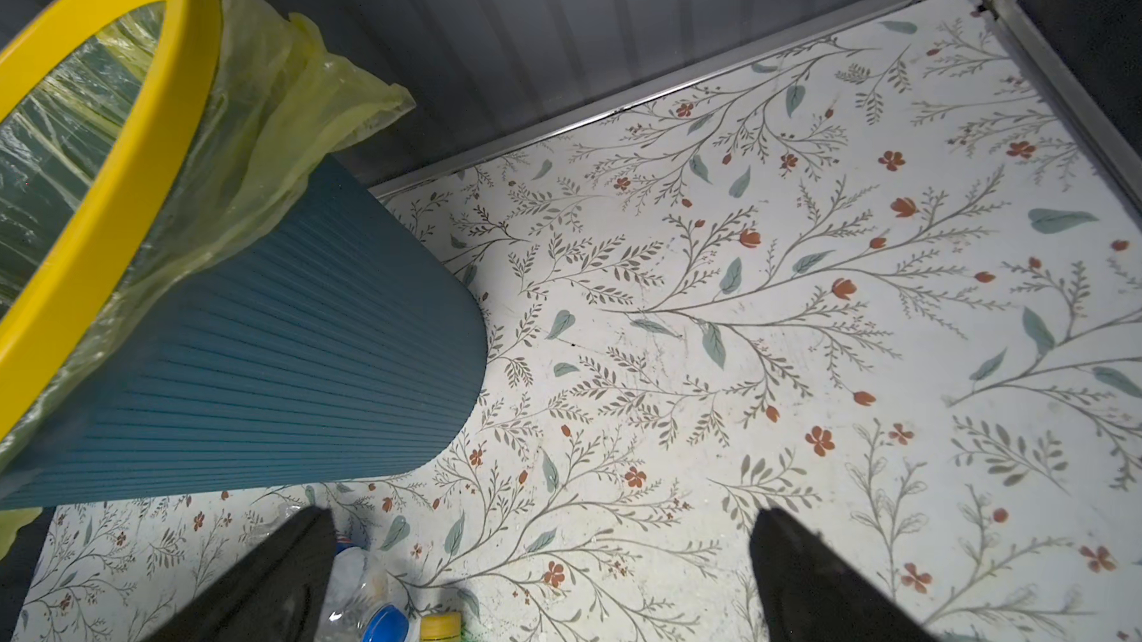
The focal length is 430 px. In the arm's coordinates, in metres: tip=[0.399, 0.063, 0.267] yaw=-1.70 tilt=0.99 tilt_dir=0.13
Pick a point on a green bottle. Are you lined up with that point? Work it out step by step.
Green bottle: pixel (440, 626)
Where the gripper would land, going straight down: (668, 521)
Offset right in the image ≈ -0.166 m
Offset up in the image ≈ -0.062 m
Image right, in the arm's axes = (cos(yaw), sin(yaw)) = (cos(-1.70), sin(-1.70)) = (-0.129, -0.992)
Image up, in the arm's axes = (-sin(yaw), cos(yaw)) = (0.992, -0.129)
Move = offset right × image right + offset up × image up = -0.166 × (-0.129, -0.992) + (-0.062) × (0.992, -0.129) = (-0.040, 0.173) m
Goal = tip + move = (0.399, 0.063) + (-0.040, 0.173) = (0.359, 0.236) m
Length of the move = √((-0.040)² + 0.173²) = 0.178 m
Lined up (within 0.02 m)? 0.178 ≥ 0.02, so no
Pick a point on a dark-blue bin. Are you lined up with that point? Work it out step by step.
Dark-blue bin: pixel (300, 365)
Where the gripper would land, going straight down: (668, 521)
Offset right in the image ≈ -0.153 m
Offset up in the image ≈ 0.069 m
Image right, in the arm's axes = (cos(yaw), sin(yaw)) = (cos(-1.70), sin(-1.70)) = (-0.129, -0.992)
Image up, in the arm's axes = (-sin(yaw), cos(yaw)) = (0.992, -0.129)
Move = offset right × image right + offset up × image up = -0.153 × (-0.129, -0.992) + 0.069 × (0.992, -0.129) = (0.088, 0.143) m
Goal = tip + move = (0.399, 0.063) + (0.088, 0.143) = (0.487, 0.206) m
Length of the move = √(0.088² + 0.143²) = 0.168 m
Lined up (within 0.02 m)? 0.168 ≥ 0.02, so no
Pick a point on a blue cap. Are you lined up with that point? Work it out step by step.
Blue cap: pixel (385, 634)
Where the gripper would land, going straight down: (668, 521)
Offset right in the image ≈ -0.204 m
Offset up in the image ≈ -0.066 m
Image right, in the arm's axes = (cos(yaw), sin(yaw)) = (cos(-1.70), sin(-1.70)) = (-0.129, -0.992)
Image up, in the arm's axes = (-sin(yaw), cos(yaw)) = (0.992, -0.129)
Move = offset right × image right + offset up × image up = -0.204 × (-0.129, -0.992) + (-0.066) × (0.992, -0.129) = (-0.039, 0.211) m
Goal = tip + move = (0.399, 0.063) + (-0.039, 0.211) = (0.360, 0.274) m
Length of the move = √((-0.039)² + 0.211²) = 0.215 m
Lined up (within 0.02 m)? 0.215 ≥ 0.02, so no
